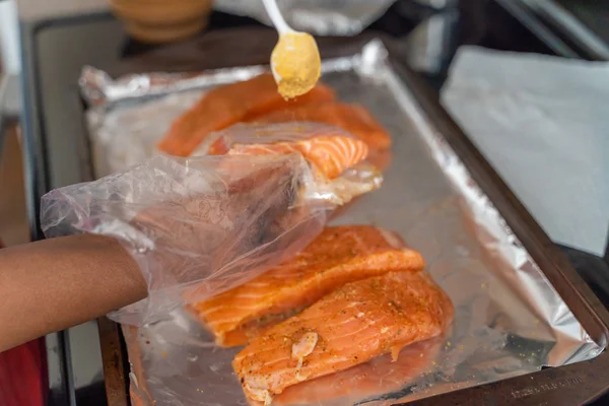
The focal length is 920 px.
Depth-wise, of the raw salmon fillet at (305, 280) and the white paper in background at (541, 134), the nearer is the raw salmon fillet.
